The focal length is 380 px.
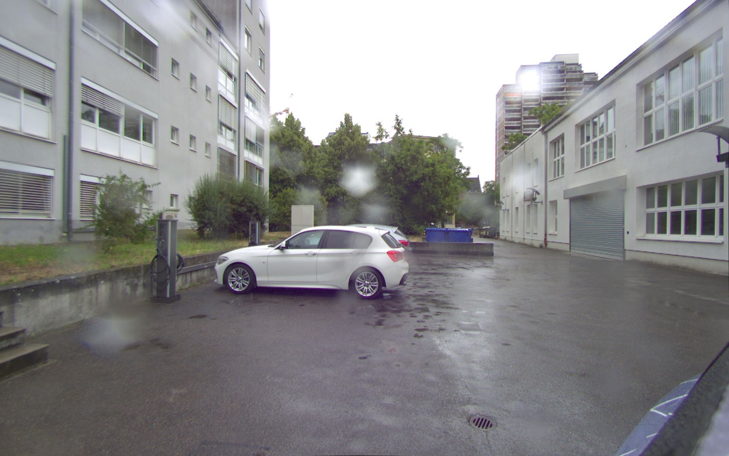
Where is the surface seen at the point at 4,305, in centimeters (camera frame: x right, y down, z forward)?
(-406, 90, 431)

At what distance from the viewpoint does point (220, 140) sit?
23.1 m

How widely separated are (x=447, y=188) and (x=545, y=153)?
7.61m

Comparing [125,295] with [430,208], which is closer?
[125,295]

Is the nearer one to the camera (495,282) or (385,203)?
(495,282)

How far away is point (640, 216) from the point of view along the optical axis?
16.1m

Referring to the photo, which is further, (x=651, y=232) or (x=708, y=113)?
(x=651, y=232)

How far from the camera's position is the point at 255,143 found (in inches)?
1167

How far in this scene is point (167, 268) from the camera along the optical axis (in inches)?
271

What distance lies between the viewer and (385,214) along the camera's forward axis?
26333 mm

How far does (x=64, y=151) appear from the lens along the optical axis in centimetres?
1157

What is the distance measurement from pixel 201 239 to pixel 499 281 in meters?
10.6

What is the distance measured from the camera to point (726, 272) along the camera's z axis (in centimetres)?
1154

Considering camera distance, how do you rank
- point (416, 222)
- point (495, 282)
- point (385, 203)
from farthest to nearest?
1. point (416, 222)
2. point (385, 203)
3. point (495, 282)

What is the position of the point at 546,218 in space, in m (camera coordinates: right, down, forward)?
(13.82, -0.39, 27.89)

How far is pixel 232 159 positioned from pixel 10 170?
49.6ft

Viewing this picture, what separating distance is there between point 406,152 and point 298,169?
55.4 feet

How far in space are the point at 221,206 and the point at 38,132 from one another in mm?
5449

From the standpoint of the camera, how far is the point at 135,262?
7229 millimetres

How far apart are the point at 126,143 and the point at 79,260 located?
9474 mm

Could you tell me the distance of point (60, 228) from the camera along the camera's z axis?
11521mm

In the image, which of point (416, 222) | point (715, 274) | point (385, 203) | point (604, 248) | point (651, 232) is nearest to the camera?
point (715, 274)

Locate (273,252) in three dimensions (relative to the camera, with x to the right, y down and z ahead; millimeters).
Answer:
(-1793, 587, 7838)
